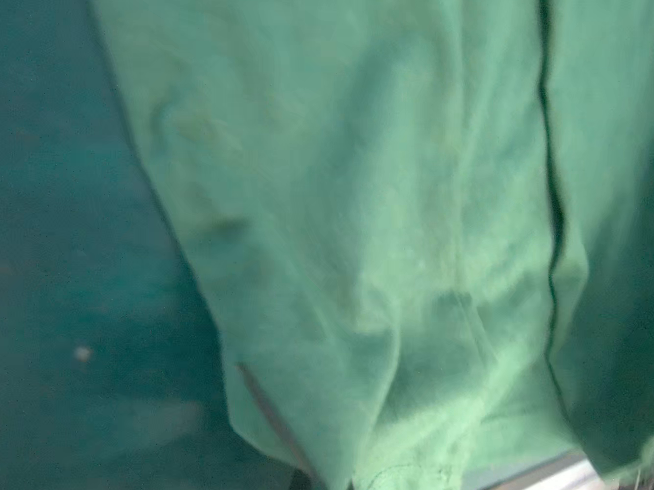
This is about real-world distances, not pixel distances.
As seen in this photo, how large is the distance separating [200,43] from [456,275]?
0.108 m

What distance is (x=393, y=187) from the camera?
0.107 metres

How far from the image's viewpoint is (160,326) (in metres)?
0.091

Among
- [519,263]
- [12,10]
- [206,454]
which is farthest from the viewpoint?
[519,263]

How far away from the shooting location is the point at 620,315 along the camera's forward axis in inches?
6.99

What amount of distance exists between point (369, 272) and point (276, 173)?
41mm

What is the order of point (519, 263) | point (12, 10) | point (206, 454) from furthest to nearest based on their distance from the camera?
point (519, 263) > point (206, 454) > point (12, 10)

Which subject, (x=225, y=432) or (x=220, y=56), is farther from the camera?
(x=225, y=432)

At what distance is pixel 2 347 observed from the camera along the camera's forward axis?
7.6 centimetres

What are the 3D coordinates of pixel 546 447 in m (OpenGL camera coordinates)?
(0.121, -0.105, -0.177)

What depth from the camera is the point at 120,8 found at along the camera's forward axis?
0.075m

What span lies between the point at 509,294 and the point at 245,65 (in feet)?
0.432

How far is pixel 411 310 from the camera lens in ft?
0.392

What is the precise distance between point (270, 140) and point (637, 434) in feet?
0.696

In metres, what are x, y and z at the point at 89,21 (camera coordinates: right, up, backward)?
(-0.053, 0.046, -0.075)

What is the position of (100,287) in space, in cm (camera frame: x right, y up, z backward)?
(-6.0, -1.1, -8.4)

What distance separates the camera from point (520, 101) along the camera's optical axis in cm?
13.2

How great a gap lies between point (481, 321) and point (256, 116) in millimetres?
114

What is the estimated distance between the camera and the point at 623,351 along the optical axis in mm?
172

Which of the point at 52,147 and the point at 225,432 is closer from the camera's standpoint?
the point at 52,147

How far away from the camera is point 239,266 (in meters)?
0.091

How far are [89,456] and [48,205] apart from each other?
6.5cm

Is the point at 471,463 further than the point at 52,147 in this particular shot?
Yes
